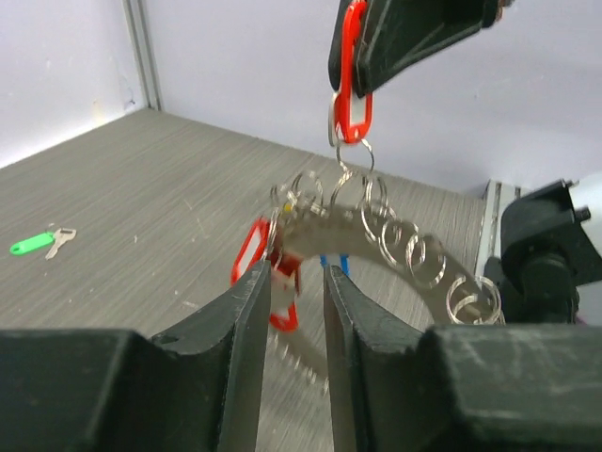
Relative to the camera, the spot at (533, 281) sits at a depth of 29cm.
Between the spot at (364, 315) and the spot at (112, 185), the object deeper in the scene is the spot at (112, 185).
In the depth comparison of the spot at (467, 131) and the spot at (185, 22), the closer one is the spot at (467, 131).
